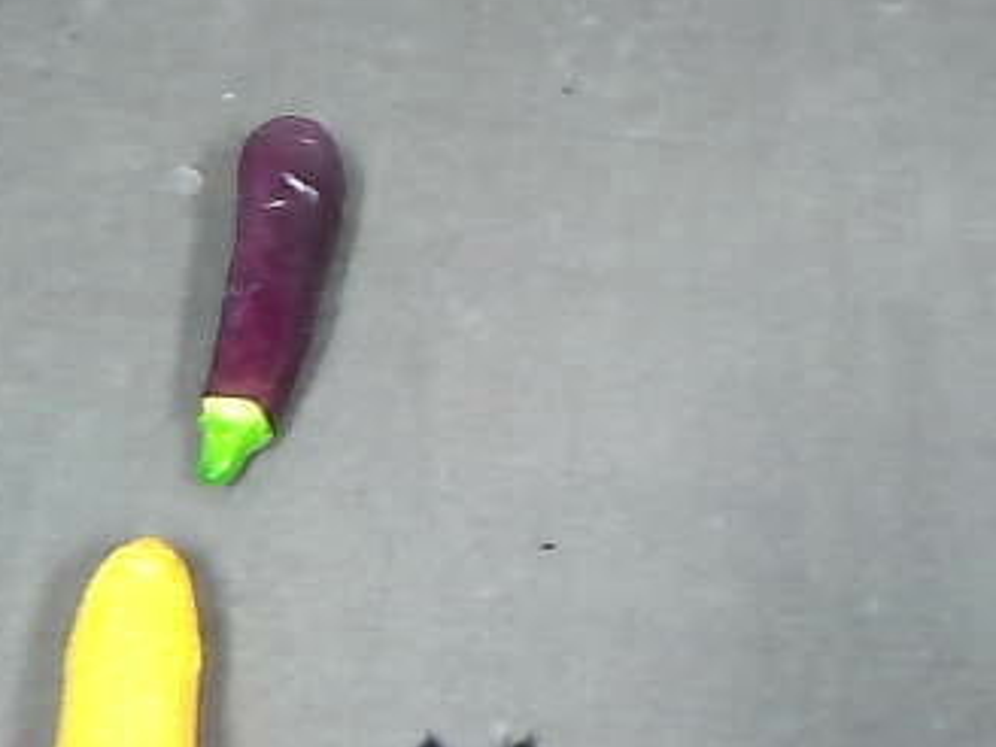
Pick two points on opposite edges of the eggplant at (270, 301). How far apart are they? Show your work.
Actual span ≈ 3.4 cm
Opposite edges: (227, 295), (317, 309)
Span in the image = √((317 − 227)² + (309 − 295)²) = 91 px
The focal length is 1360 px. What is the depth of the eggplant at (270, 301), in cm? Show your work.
Distance = focal length × actual span / span in the image = 1360 × 3.4 / 91 = 50.8 cm
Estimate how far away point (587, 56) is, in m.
0.646
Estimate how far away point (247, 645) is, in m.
0.472
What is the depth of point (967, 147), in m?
0.644
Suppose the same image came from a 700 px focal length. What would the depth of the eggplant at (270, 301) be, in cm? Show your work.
Distance = focal length × actual span / span in the image = 700 × 3.4 / 91 = 26.2 cm
